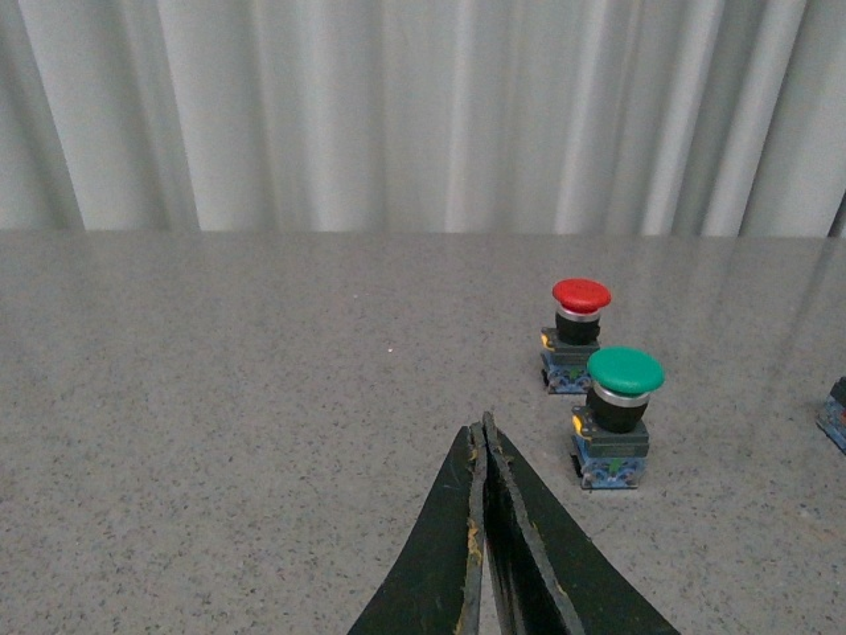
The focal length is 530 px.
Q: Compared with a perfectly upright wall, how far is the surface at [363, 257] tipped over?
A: about 90 degrees
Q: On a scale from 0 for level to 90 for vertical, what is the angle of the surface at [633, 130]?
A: about 89 degrees
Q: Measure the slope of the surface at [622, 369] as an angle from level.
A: about 4 degrees
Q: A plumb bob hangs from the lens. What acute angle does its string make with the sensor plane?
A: about 28 degrees
